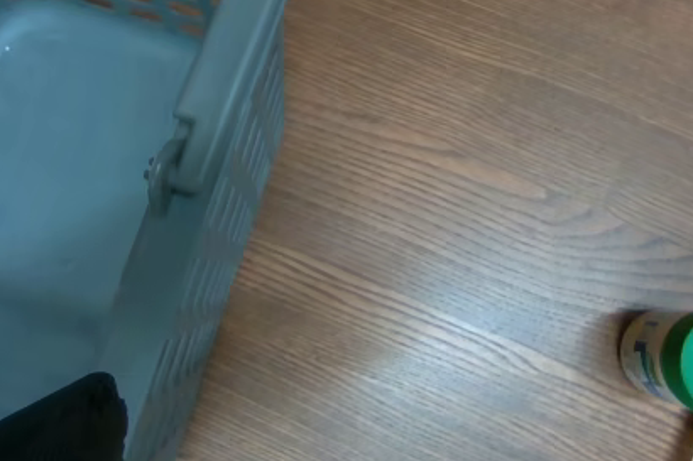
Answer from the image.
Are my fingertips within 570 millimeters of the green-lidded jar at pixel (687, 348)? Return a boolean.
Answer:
True
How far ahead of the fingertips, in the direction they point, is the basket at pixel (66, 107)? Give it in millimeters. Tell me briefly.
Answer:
About 335 millimeters, forward only.
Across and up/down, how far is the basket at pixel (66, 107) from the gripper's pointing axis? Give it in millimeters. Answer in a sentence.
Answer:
To line the gripper up with the basket at pixel (66, 107) in its own frame, it should move 249 millimeters left and 38 millimeters down.
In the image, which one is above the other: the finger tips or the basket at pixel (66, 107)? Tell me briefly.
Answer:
The basket at pixel (66, 107) appears above the finger tips in the image.
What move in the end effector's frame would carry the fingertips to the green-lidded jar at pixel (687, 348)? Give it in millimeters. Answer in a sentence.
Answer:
You'd move 157 millimeters right, 121 millimeters down and 159 millimeters forward.
